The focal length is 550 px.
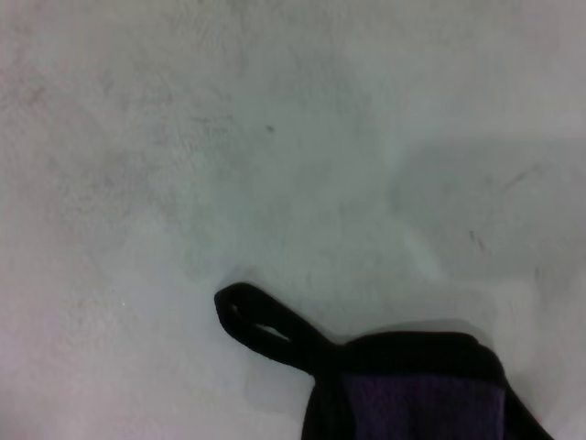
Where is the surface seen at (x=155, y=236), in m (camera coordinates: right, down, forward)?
(-0.050, 0.005, 0.193)

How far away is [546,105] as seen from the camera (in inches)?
8.37

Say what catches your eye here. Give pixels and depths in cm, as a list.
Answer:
- strap [261,324]: 19.5 cm

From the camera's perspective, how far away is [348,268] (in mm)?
200

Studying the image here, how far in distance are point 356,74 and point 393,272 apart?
7.4cm

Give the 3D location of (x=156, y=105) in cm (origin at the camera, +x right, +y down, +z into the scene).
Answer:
(-5.1, -4.1, 19.7)

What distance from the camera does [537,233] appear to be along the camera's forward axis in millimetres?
209

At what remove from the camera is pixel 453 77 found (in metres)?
0.21

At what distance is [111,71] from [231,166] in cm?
5.3

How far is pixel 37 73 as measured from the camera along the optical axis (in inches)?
7.63

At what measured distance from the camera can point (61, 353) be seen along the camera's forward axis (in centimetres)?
18.7

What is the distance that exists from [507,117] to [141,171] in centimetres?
13.6

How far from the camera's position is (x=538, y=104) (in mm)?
212

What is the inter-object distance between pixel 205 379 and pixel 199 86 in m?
0.10

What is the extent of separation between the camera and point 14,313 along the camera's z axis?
0.19 meters
